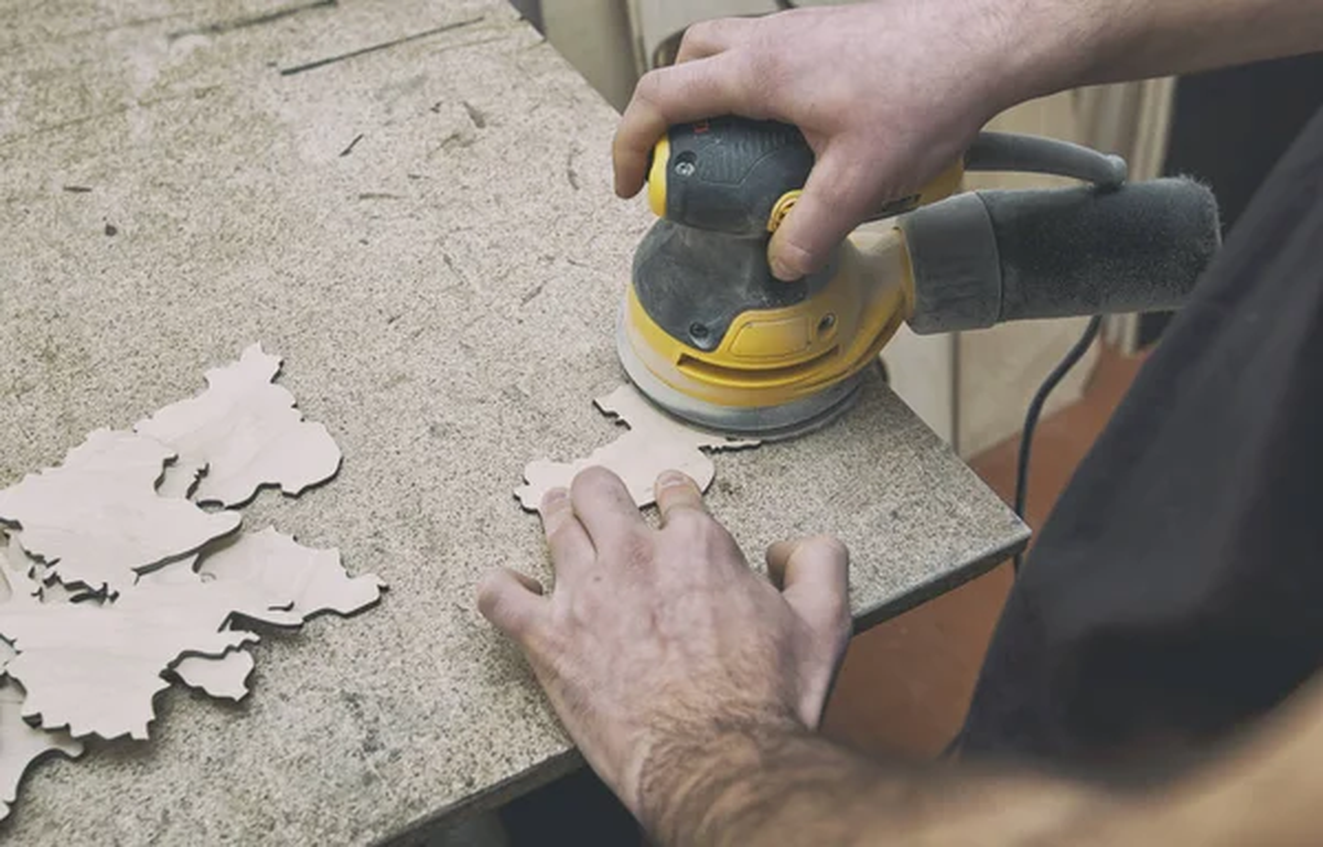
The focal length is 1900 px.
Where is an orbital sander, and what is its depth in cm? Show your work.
Position in the image: (878, 272)
Endpoints: (622, 307), (1218, 219)
Span in the image = sqrt((1218 - 622)**2 + (307 - 219)**2) = 602 px
Physical span ~ 29.1 cm
Depth = focal length * physical span / span in the image = 1900 * 29.1 / 602 = 91.8 cm
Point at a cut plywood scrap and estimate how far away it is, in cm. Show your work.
Position in the image: (636, 451)
Endpoints: (525, 475), (757, 442)
Span in the image = sqrt((757 - 525)**2 + (475 - 442)**2) = 234 px
Physical span ~ 11.4 cm
Depth = focal length * physical span / span in the image = 1900 * 11.4 / 234 = 92.6 cm
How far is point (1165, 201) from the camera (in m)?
0.919
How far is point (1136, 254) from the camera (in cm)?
91.7
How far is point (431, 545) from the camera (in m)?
0.889
